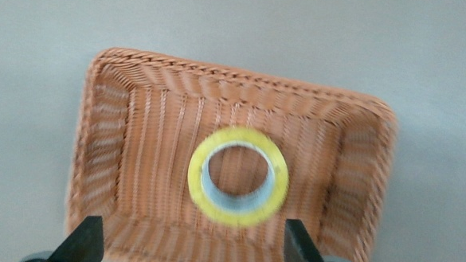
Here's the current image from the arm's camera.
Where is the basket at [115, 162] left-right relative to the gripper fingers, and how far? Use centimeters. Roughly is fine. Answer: Around 12 centimeters to the left.
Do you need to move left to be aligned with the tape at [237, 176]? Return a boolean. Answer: False
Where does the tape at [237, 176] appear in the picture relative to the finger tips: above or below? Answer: In the picture, the tape at [237, 176] is above the finger tips.
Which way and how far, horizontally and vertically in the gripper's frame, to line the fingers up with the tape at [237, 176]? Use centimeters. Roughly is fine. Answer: It's 4 centimeters to the right and 3 centimeters down.
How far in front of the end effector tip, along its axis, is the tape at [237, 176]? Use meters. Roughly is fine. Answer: 0.24 meters in the pointing direction.
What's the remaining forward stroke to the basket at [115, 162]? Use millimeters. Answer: I'd say 237 millimeters.
